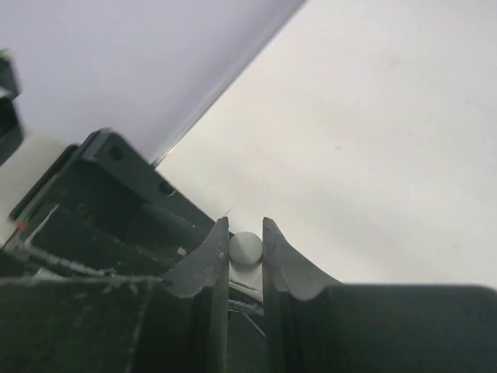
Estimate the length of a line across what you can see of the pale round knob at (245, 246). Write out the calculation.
Physical span ≈ 1.5 cm
Endpoints: (245, 231), (245, 264)
Span in the image = 264 − 231 = 33 px
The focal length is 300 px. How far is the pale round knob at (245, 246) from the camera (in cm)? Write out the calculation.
Depth = focal length × physical span ÷ span in the image = 300 × 1.5 ÷ 33 = 13.6 cm
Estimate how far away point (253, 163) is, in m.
0.572
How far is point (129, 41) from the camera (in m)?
0.545
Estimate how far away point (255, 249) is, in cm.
13.5
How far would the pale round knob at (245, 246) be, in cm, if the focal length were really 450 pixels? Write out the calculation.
Depth = focal length × physical span ÷ span in the image = 450 × 1.5 ÷ 33 = 20.5 cm
